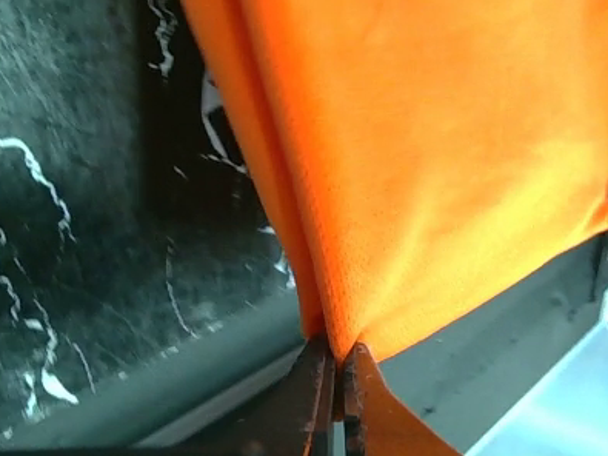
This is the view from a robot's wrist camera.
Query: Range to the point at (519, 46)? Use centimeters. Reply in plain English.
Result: The estimated depth of the point at (519, 46) from the camera is 20.9 cm.
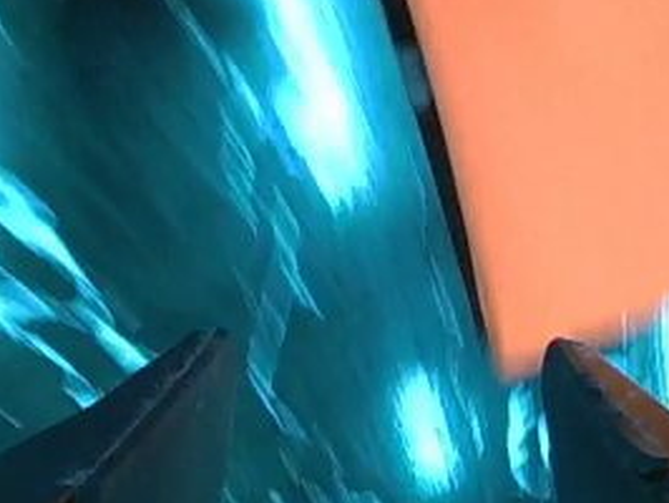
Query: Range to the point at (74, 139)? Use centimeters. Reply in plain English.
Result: The estimated depth of the point at (74, 139) from the camera is 22.6 cm.
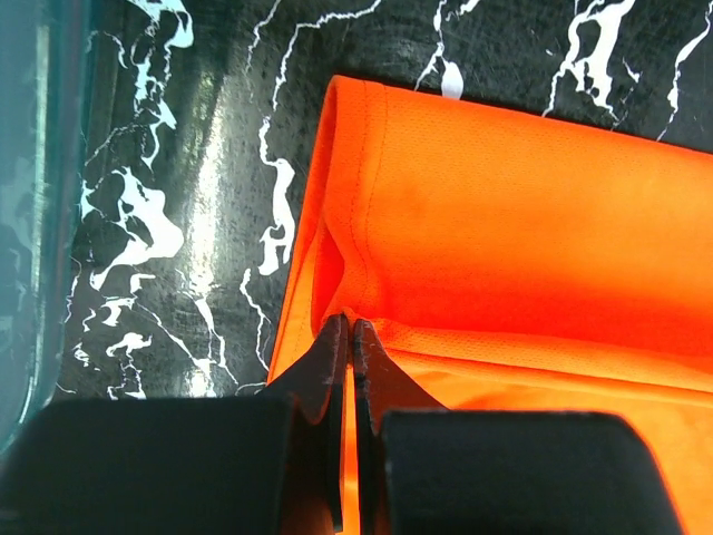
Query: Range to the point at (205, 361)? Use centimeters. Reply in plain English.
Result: The estimated depth of the point at (205, 361) from the camera is 21.4 cm.
